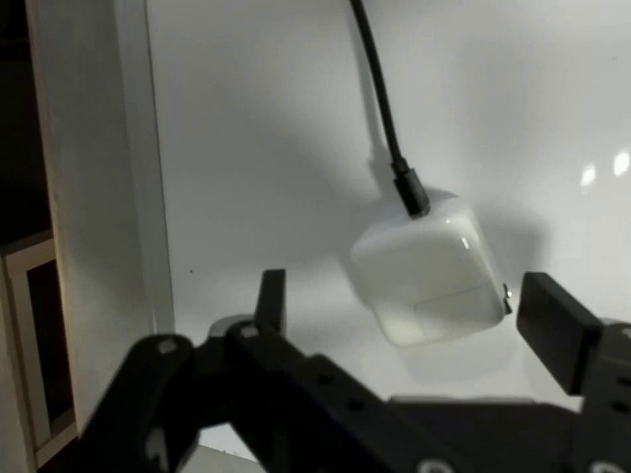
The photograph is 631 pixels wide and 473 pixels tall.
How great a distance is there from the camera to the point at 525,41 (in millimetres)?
156

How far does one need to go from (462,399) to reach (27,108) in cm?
139.3

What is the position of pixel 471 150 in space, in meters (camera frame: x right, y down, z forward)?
(0.056, -0.031, 0.172)

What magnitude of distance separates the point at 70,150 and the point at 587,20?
22.0 cm

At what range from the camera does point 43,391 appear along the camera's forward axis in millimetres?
965

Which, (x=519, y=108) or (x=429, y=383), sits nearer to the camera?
(x=519, y=108)

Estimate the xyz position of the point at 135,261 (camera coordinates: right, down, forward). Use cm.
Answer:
(-9.1, 1.3, 24.5)

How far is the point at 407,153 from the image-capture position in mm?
180

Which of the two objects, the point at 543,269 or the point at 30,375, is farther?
the point at 30,375

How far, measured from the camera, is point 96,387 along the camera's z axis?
0.289 metres

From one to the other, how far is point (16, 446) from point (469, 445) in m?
1.114

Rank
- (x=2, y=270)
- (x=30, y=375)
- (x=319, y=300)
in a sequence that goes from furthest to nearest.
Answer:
(x=30, y=375) → (x=2, y=270) → (x=319, y=300)

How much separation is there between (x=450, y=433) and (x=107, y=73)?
201 mm

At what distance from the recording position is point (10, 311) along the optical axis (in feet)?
2.758

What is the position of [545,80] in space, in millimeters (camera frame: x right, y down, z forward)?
(75, -51, 157)

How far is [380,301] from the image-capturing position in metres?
0.177

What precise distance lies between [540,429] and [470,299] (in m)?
0.080

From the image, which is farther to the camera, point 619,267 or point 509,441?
point 619,267

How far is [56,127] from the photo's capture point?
230mm

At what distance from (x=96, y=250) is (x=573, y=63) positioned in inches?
8.96

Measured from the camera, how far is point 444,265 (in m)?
0.165

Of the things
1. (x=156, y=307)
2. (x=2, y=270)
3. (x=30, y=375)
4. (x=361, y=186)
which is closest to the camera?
(x=361, y=186)

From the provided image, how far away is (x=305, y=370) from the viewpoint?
95mm
